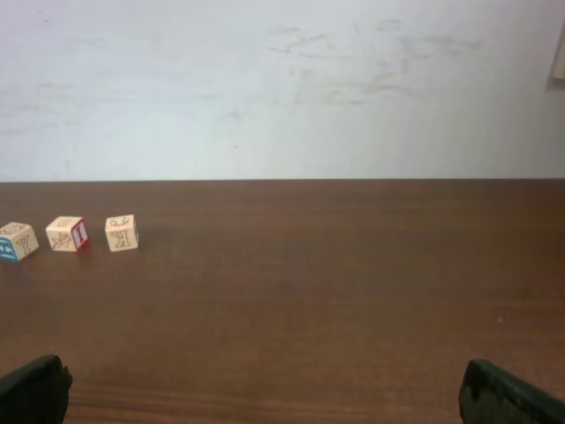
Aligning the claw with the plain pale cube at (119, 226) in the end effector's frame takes 0.160 m left and 0.118 m down.
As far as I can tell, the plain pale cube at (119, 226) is 0.456 m from the camera.
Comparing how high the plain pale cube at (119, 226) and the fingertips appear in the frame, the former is higher.
